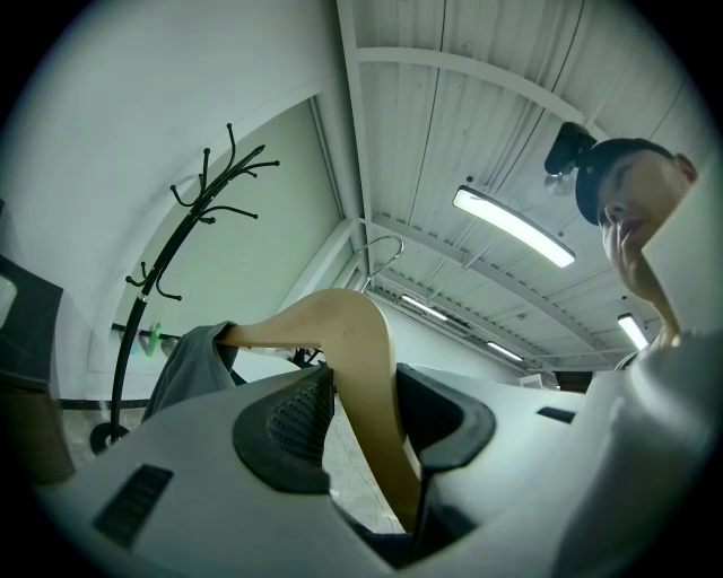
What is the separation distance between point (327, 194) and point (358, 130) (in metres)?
0.805

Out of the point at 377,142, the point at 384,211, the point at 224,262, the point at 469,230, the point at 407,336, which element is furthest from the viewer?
the point at 407,336

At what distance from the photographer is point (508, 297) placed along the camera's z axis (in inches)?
94.28

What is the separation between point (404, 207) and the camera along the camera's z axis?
2.063m

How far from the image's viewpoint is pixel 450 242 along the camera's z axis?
218.2cm

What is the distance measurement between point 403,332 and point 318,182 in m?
3.845

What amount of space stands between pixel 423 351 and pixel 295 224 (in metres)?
4.066

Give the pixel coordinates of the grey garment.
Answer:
(186, 364)

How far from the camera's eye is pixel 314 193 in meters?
1.605

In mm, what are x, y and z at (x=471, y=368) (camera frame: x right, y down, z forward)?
(2930, 2191, 3855)

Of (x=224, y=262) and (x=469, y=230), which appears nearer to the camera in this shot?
(x=224, y=262)

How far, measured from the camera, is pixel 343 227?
236.8 cm

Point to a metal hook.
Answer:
[400, 250]

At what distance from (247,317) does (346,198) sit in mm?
1775

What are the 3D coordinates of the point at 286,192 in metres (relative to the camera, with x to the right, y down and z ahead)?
(-0.650, -0.814, 1.283)

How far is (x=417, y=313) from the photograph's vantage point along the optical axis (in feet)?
14.160

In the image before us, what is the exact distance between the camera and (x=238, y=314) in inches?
55.77

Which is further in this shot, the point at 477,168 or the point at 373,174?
the point at 373,174

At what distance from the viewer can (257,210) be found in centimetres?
111.4
